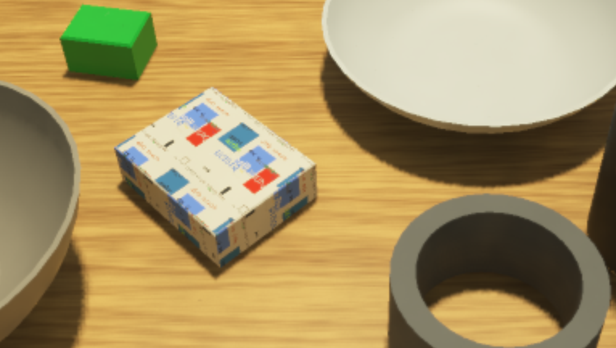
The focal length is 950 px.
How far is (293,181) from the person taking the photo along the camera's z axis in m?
0.52

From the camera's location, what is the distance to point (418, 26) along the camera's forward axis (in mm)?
636

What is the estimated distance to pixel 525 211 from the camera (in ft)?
1.53

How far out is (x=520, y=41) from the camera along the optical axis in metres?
0.62

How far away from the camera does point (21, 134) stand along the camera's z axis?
0.52 metres

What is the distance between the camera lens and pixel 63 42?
1.988 feet

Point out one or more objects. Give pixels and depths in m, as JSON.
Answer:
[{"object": "box", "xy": [217, 174], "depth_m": 0.519}, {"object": "block", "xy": [110, 42], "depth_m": 0.598}]

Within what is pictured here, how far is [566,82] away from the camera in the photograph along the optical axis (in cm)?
58.5
